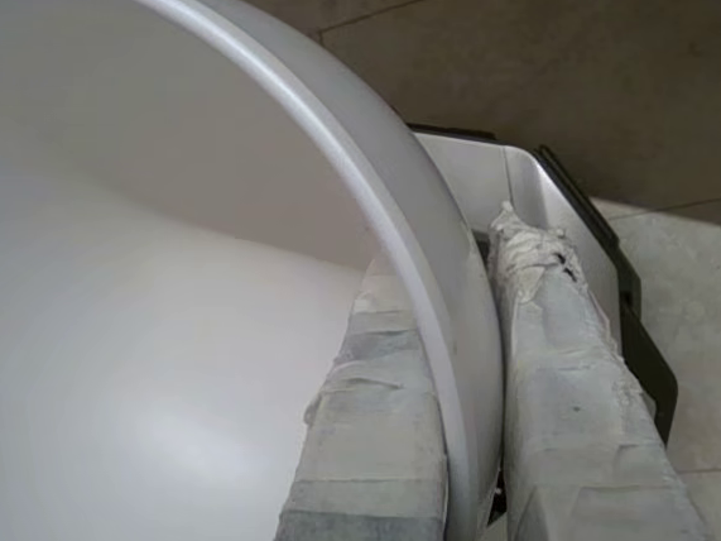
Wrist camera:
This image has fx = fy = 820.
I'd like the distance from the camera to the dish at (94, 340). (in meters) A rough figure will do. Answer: around 0.16 m
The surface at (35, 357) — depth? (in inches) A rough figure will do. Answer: around 6 in
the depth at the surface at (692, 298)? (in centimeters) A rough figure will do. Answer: around 101 cm
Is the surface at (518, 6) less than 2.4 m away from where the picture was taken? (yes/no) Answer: yes
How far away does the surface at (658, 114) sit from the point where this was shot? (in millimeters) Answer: around 998 mm
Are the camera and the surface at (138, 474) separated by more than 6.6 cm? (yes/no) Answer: yes
